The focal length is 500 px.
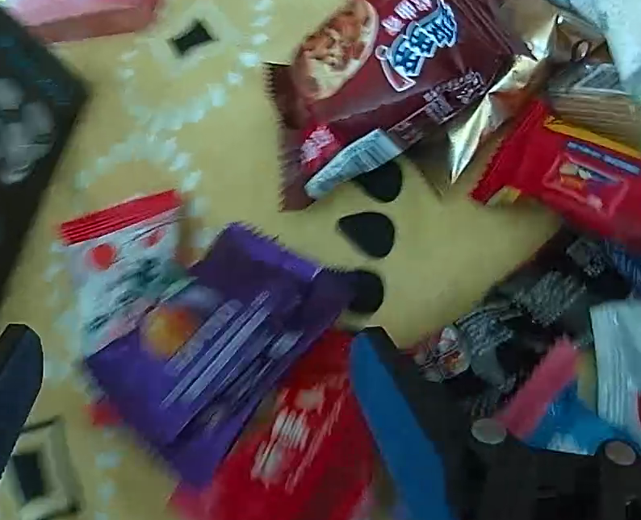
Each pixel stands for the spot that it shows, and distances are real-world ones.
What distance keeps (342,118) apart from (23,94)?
0.138m

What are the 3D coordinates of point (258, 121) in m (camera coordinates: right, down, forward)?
(-0.022, -0.051, 0.177)

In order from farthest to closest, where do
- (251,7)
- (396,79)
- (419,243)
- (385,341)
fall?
(251,7)
(419,243)
(396,79)
(385,341)

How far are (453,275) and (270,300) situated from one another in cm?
5.5

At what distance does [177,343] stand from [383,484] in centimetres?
7.1

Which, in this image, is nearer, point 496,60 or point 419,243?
point 496,60

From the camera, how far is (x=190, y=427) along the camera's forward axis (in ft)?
0.404

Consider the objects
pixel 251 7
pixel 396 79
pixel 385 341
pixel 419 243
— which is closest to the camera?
pixel 385 341

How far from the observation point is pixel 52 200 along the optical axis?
0.198 metres

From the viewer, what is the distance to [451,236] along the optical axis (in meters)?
0.149

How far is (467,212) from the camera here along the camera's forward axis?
149 mm

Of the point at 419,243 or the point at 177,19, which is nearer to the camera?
the point at 419,243

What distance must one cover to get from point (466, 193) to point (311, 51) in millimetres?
68

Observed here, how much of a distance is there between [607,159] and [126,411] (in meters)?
0.149

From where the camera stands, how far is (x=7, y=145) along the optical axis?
0.562ft

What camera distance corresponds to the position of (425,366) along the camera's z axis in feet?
0.419

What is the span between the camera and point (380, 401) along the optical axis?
0.099 meters

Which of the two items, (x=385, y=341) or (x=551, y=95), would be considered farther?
(x=551, y=95)

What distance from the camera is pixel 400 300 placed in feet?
0.488

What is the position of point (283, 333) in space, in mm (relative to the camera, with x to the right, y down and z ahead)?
(-10, 20, 137)

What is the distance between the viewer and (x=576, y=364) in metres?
0.117

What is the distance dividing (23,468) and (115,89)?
171mm

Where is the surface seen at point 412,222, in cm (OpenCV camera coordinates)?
(2.9, -1.1, 15.4)
